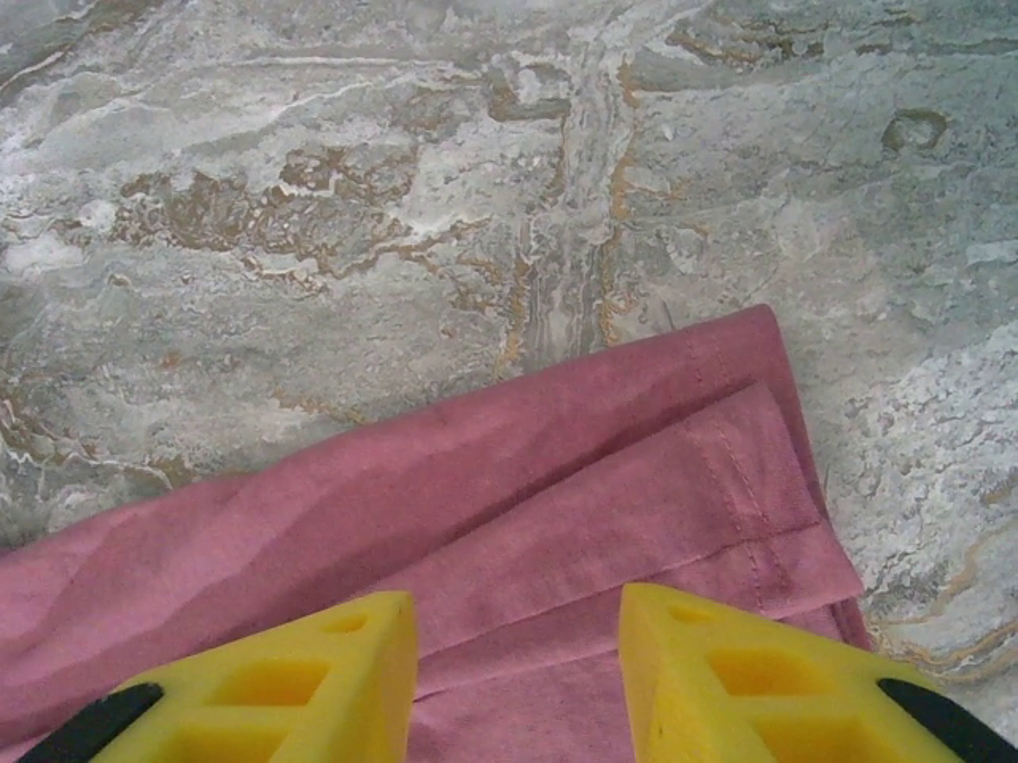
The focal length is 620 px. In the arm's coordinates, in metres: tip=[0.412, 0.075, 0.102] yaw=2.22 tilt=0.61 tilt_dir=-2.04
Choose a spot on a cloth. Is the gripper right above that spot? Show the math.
Cloth: pixel (652, 460)
Going straight down, the gripper lands at: (594, 544)
Offset right in the image ≈ 0.016 m
Offset up in the image ≈ 0.022 m
Image right, in the arm's axes = (cos(yaw), sin(yaw)) = (cos(2.22), sin(2.22)) = (-0.605, 0.797)
Image up, in the arm's axes = (-sin(yaw), cos(yaw)) = (-0.797, -0.605)
Move = offset right · image right + offset up · image up = 0.016 · (-0.605, 0.797) + 0.022 · (-0.797, -0.605) = (-0.027, -0.001) m
Goal = tip + move = (0.412, 0.075) + (-0.027, -0.001) = (0.385, 0.074) m
Distance to move = √((-0.027)² + (-0.001)²) = 0.027 m
Lined up (within 0.02 m)? 0.027 ≥ 0.02, so no
